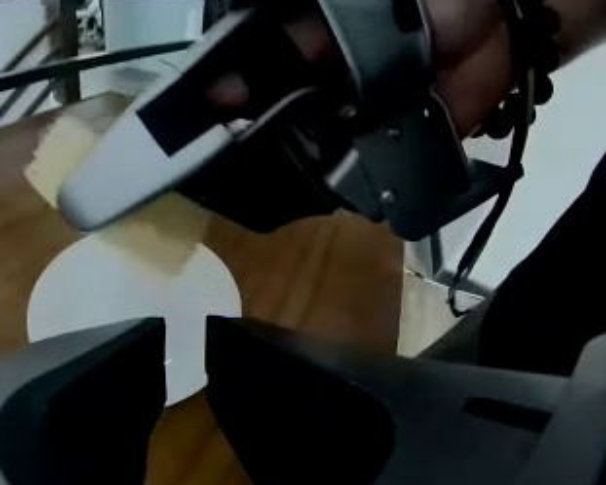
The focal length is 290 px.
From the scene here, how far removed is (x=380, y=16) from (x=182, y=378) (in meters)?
0.210

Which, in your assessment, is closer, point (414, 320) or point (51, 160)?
point (51, 160)

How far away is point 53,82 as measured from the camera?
1458 mm

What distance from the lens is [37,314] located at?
15.1 cm

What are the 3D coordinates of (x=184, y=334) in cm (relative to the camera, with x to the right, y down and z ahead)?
(-7.9, 6.7, 19.8)

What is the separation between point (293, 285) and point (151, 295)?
0.397 ft

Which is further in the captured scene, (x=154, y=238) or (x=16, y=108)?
(x=16, y=108)

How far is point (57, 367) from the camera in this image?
0.040 m

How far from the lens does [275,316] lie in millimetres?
240

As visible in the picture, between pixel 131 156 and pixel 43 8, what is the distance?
2.524 m

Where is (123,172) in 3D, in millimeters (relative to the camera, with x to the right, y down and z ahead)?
(-66, -25, 94)

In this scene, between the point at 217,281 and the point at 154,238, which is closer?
the point at 154,238

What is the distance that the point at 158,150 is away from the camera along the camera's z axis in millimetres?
94

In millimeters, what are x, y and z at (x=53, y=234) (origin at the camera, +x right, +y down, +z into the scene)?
(-223, 3, 208)

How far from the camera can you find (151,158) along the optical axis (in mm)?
94

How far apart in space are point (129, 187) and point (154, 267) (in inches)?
1.81

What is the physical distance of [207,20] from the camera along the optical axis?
2.889 ft

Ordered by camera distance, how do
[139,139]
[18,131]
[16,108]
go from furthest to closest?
[16,108] → [18,131] → [139,139]

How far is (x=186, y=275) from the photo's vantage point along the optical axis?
23.1 centimetres

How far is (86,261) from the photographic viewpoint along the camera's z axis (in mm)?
198

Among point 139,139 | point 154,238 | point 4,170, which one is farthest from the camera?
point 4,170

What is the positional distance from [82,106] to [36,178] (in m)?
0.466

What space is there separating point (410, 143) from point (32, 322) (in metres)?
0.242
